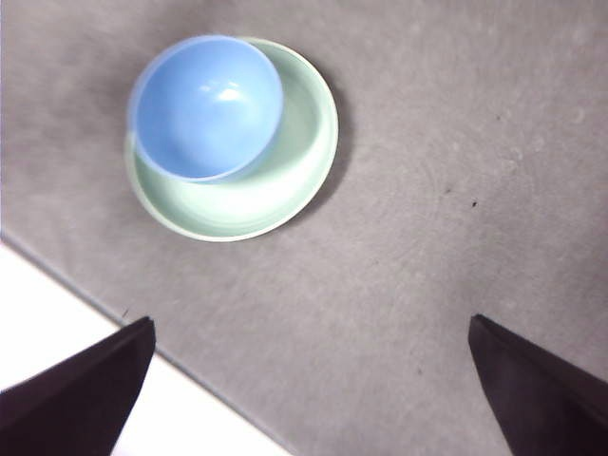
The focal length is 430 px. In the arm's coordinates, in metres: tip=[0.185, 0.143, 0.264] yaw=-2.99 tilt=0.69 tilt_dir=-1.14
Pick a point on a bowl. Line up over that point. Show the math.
Bowl: pixel (206, 105)
Where the gripper would land: (375, 347)
Error right in the image ≈ -0.154 m
Error up in the image ≈ 0.224 m
Image right, in the arm's axes = (cos(yaw), sin(yaw)) = (cos(-2.99), sin(-2.99)) = (-0.989, -0.151)
Image up, in the arm's axes = (-sin(yaw), cos(yaw)) = (0.151, -0.989)
Move = error right × image right + error up × image up = -0.154 × (-0.989, -0.151) + 0.224 × (0.151, -0.989) = (0.186, -0.198) m
Target = tip + move = (0.185, 0.143) + (0.186, -0.198) = (0.371, -0.055) m
Distance to move = √(0.186² + (-0.198)²) = 0.272 m
Already lined up (within 0.02 m)? 0.272 ≥ 0.02, so no
